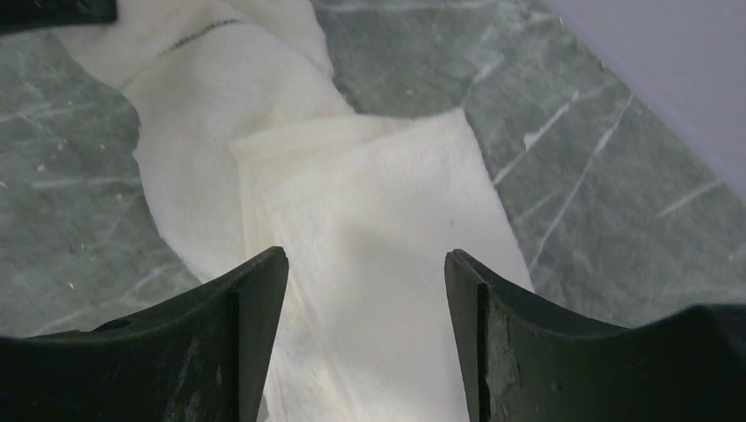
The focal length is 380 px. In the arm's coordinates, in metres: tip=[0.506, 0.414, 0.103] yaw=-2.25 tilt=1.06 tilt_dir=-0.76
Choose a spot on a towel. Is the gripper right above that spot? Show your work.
Towel: pixel (273, 169)
Spot straight below the gripper: (352, 264)
Gap right in the image ~ -0.046 m
Gap up in the image ~ 0.053 m
Image right, in the arm's axes = (cos(yaw), sin(yaw)) = (cos(-2.25), sin(-2.25)) = (-0.628, -0.778)
Image up, in the arm's axes = (-sin(yaw), cos(yaw)) = (0.778, -0.628)
Move = gap right * image right + gap up * image up = -0.046 * (-0.628, -0.778) + 0.053 * (0.778, -0.628) = (0.070, 0.003) m
New position = tip + move = (0.506, 0.414) + (0.070, 0.003) = (0.576, 0.417) m
Length of the move = sqrt(0.070**2 + 0.003**2) = 0.070 m
Lined up (within 0.02 m)? 0.070 >= 0.02, so no
